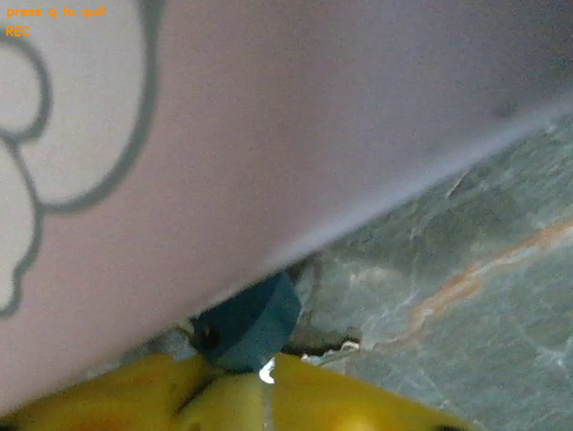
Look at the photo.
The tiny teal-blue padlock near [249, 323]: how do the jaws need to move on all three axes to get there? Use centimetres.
right: 0.5 centimeters, then up: 1.1 centimeters, then forward: 0.2 centimeters
